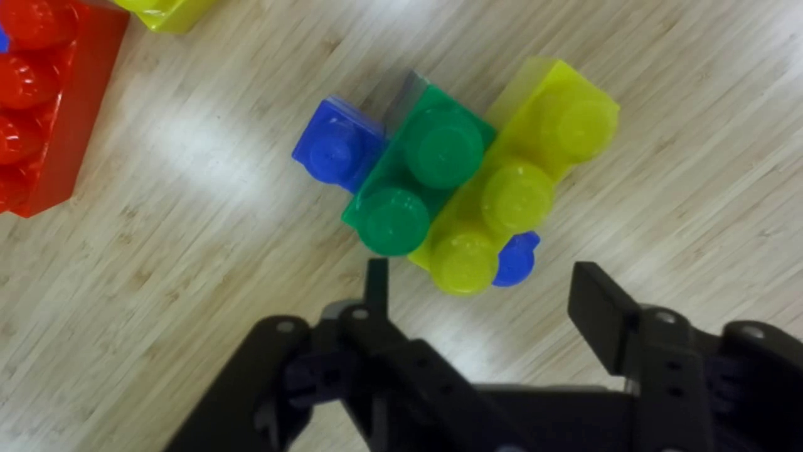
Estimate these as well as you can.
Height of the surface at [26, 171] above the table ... 4 cm
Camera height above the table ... 29 cm
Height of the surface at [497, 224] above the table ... 13 cm
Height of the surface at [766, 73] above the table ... 0 cm
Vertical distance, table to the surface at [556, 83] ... 12 cm
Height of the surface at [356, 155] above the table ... 10 cm
